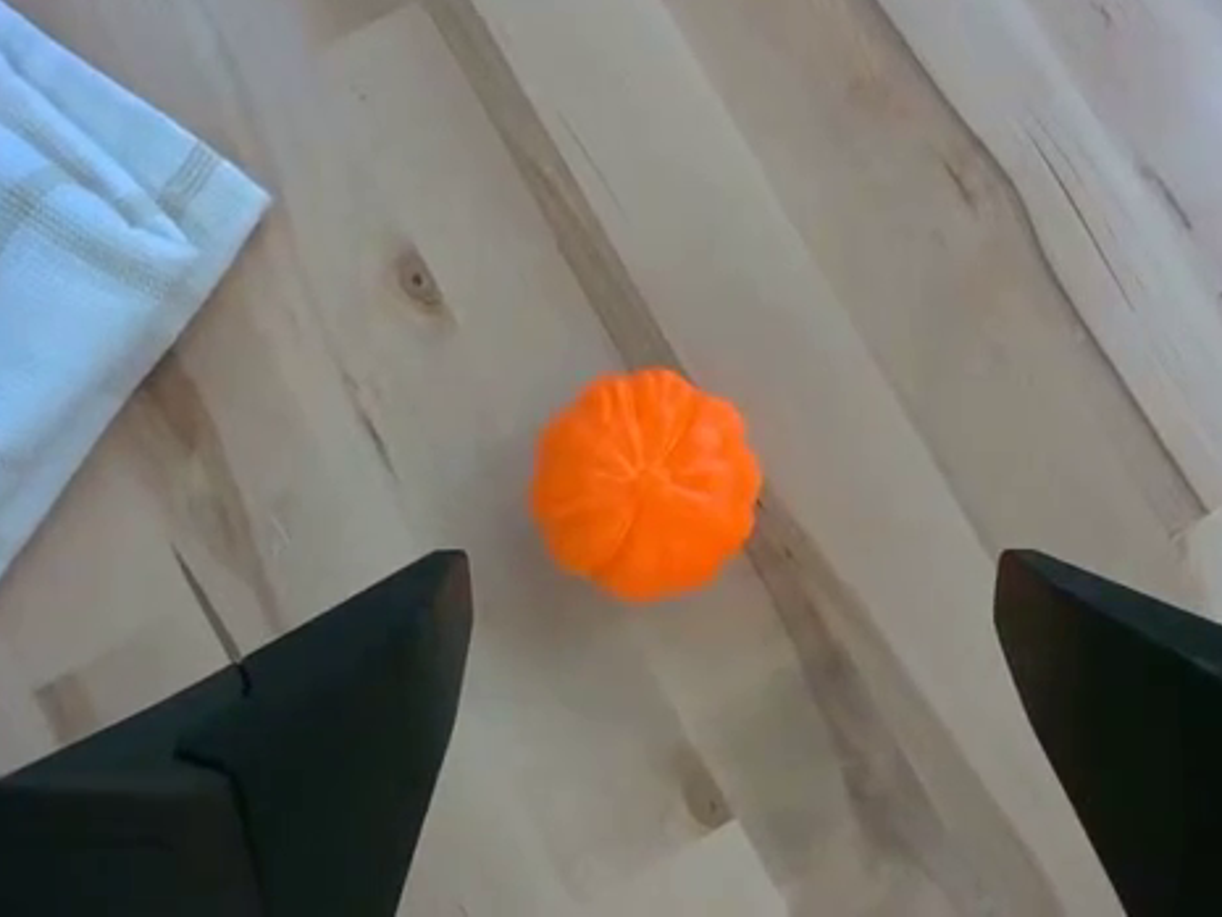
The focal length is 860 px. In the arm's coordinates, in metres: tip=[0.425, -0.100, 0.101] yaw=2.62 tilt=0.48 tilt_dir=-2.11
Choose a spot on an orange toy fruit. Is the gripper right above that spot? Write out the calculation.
Orange toy fruit: at (647, 479)
Going straight down, the gripper lands at: (723, 568)
Offset right in the picture ≈ -0.017 m
Offset up in the picture ≈ 0.019 m
Picture right, in the arm's axes = (cos(yaw), sin(yaw)) = (cos(2.62), sin(2.62)) = (-0.867, 0.498)
Picture up, in the arm's axes = (-sin(yaw), cos(yaw)) = (-0.498, -0.867)
Move = offset right × picture right + offset up × picture up = -0.017 × (-0.867, 0.498) + 0.019 × (-0.498, -0.867) = (0.005, -0.025) m
Goal = tip + move = (0.425, -0.100) + (0.005, -0.025) = (0.430, -0.125) m
Length of the move = √(0.005² + (-0.025)²) = 0.025 m
Lined up (within 0.02 m)? 0.025 ≥ 0.02, so no
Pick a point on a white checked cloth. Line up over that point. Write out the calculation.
White checked cloth: at (45, 222)
Going straight down, the gripper lands at: (723, 568)
Offset right in the picture ≈ -0.139 m
Offset up in the picture ≈ 0.069 m
Picture right, in the arm's axes = (cos(yaw), sin(yaw)) = (cos(2.62), sin(2.62)) = (-0.867, 0.498)
Picture up, in the arm's axes = (-sin(yaw), cos(yaw)) = (-0.498, -0.867)
Move = offset right × picture right + offset up × picture up = -0.139 × (-0.867, 0.498) + 0.069 × (-0.498, -0.867) = (0.086, -0.129) m
Goal = tip + move = (0.425, -0.100) + (0.086, -0.129) = (0.511, -0.229) m
Length of the move = √(0.086² + (-0.129)²) = 0.155 m
Already lined up (within 0.02 m)? 0.155 ≥ 0.02, so no
